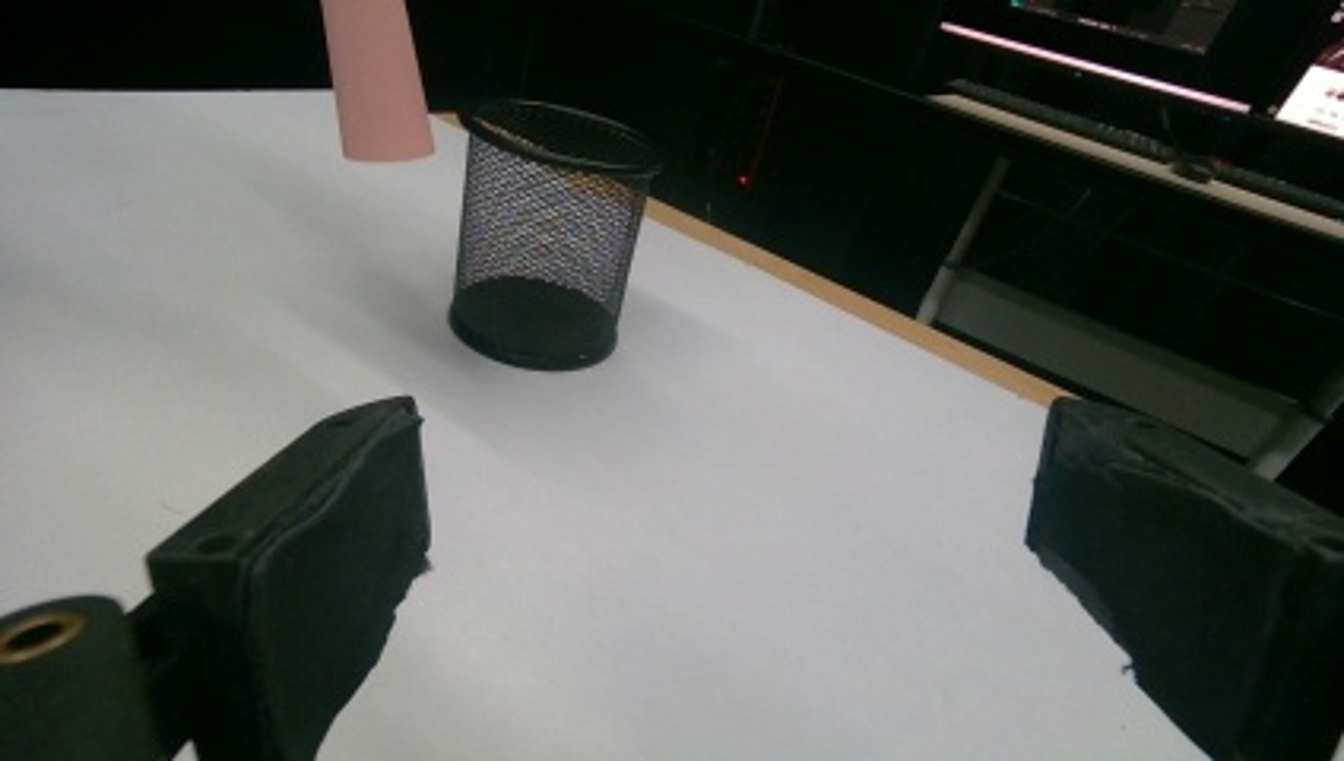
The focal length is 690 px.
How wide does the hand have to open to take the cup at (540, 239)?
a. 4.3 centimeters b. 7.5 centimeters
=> b
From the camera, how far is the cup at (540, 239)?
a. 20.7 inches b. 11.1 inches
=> b
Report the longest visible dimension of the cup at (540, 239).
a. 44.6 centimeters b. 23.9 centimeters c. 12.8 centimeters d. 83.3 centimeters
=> c
